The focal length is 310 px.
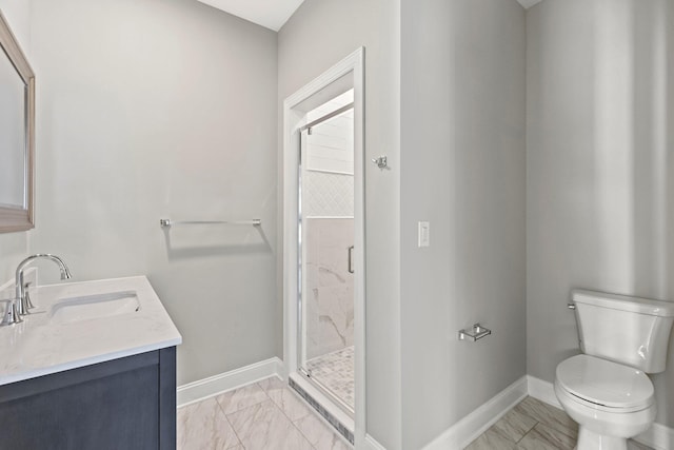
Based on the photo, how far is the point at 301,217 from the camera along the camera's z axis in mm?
2311

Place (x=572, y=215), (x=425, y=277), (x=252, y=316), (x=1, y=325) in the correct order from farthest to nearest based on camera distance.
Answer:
(x=252, y=316)
(x=572, y=215)
(x=425, y=277)
(x=1, y=325)

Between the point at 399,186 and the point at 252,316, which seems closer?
the point at 399,186

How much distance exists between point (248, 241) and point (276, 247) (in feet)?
0.75

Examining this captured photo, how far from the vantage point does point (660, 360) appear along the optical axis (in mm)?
1579

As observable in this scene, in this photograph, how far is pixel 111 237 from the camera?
180 cm

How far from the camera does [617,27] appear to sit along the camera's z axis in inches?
70.1

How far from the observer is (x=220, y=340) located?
2176 mm

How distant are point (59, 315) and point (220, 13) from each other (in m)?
2.05

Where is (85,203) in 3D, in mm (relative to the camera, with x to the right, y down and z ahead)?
(-1392, -117, 1733)

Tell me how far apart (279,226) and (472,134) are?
4.75ft

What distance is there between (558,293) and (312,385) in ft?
5.69

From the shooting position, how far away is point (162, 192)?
77.0 inches

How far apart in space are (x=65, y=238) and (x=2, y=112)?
0.73 metres

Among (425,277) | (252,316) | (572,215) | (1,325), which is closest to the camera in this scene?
(1,325)

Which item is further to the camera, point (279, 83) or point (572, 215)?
point (279, 83)

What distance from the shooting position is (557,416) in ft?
6.23

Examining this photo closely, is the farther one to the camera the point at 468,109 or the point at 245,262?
the point at 245,262

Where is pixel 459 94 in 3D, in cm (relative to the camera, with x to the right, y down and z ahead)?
(65, -69, 166)

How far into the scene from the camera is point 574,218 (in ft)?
6.42

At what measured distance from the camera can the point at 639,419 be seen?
129cm

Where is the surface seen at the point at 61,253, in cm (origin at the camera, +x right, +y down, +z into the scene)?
(-147, 15, 167)

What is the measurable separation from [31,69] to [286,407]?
7.49 feet
